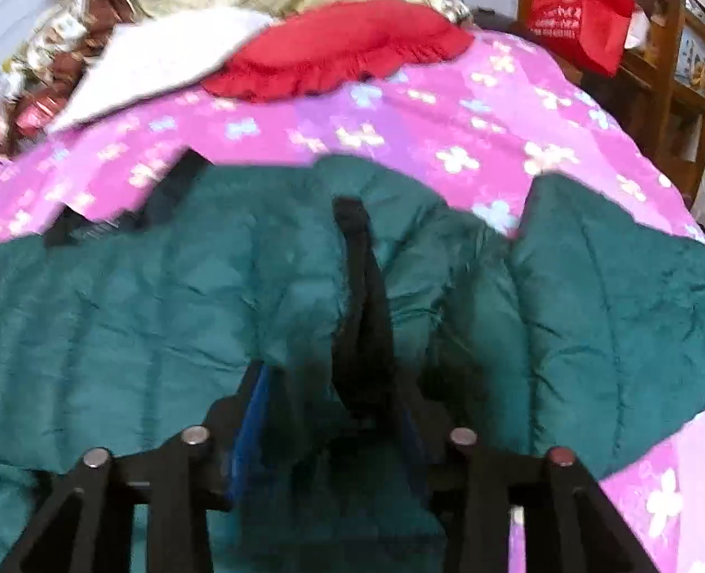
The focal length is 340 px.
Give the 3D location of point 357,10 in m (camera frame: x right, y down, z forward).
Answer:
(0.017, -0.408, 0.384)

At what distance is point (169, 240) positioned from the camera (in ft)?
0.544

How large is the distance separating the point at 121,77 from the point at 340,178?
1.633ft

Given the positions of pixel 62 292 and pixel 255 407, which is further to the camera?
pixel 62 292

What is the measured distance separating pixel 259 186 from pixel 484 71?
0.383 metres

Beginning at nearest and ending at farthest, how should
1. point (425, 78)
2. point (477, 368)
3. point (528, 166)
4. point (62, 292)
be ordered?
1. point (477, 368)
2. point (62, 292)
3. point (528, 166)
4. point (425, 78)

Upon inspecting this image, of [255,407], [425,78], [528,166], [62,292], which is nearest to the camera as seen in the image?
[255,407]

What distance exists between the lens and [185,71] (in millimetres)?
396

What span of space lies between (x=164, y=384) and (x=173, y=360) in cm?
1.2

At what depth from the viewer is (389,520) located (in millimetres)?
109

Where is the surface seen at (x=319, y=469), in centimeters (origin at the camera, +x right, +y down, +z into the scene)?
(-1.2, 7.2, 12.1)

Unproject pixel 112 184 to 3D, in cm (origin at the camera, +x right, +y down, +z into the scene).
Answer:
(-25.4, -11.0, 28.8)

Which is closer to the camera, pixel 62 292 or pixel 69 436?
pixel 69 436

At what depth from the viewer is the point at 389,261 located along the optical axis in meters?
0.169

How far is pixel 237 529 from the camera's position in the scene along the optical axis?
0.107 m

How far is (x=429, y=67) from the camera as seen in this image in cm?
40.0

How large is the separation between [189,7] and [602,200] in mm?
913

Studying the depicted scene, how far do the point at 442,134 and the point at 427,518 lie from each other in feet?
1.007

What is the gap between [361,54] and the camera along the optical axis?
0.367 m

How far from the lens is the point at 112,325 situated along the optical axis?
141 mm

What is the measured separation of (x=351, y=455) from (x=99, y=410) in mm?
114

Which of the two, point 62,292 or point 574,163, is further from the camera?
point 574,163

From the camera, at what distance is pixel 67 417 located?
10.8 cm
